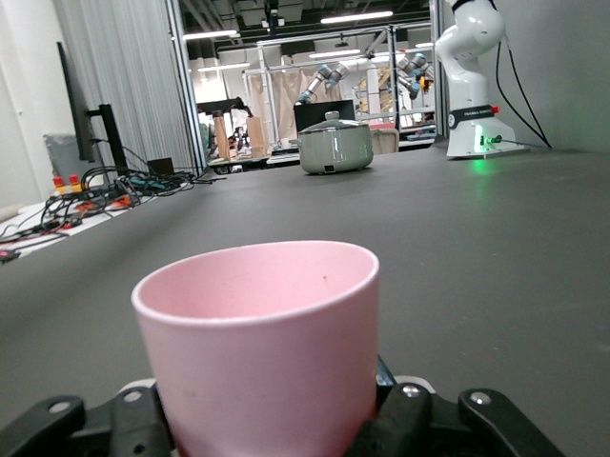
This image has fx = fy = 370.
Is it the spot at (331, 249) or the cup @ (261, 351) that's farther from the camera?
spot at (331, 249)
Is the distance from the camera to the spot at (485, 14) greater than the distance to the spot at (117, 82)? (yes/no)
No
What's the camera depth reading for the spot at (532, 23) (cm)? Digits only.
96.4
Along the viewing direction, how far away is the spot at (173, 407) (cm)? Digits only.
9.2
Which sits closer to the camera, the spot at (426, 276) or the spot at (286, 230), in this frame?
spot at (426, 276)
